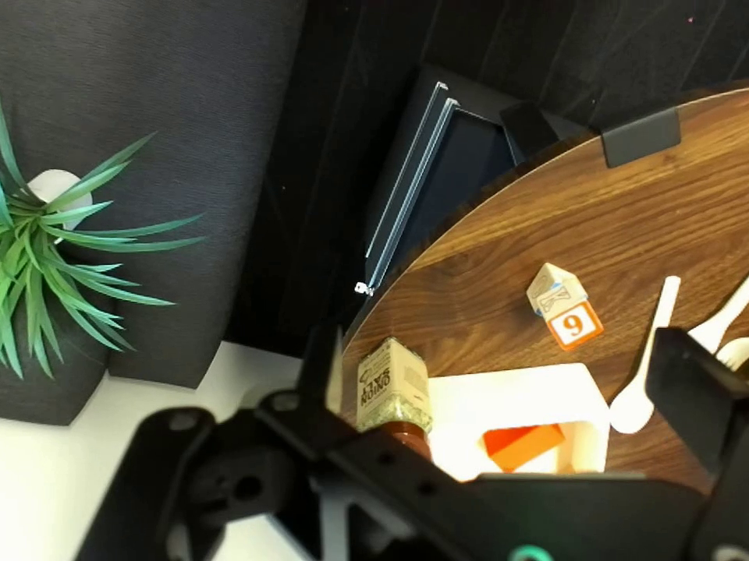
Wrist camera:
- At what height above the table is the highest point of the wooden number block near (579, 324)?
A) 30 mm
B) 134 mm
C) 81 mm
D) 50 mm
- D)
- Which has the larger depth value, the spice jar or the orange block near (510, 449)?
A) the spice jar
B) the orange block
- B)
